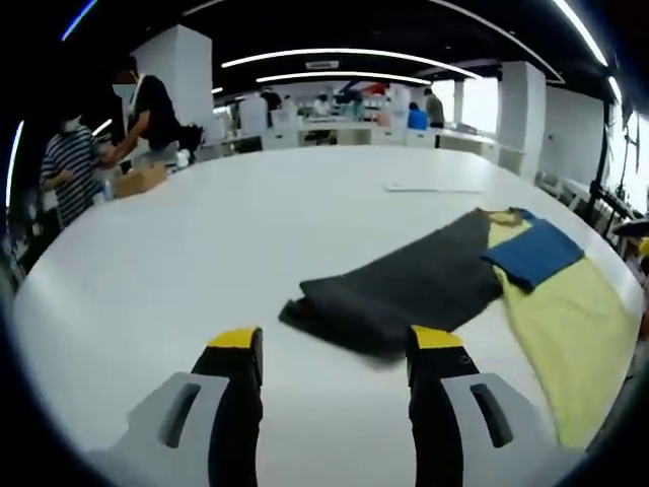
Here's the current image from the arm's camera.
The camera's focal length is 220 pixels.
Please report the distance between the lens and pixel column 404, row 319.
Looks like 18.3 cm.

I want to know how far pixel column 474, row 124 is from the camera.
About 383.4 cm from the camera.

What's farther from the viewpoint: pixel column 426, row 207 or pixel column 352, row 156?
Pixel column 352, row 156 is further.

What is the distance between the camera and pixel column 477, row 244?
I'd say 27.7 cm.

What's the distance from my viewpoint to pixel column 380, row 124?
About 216.7 cm.

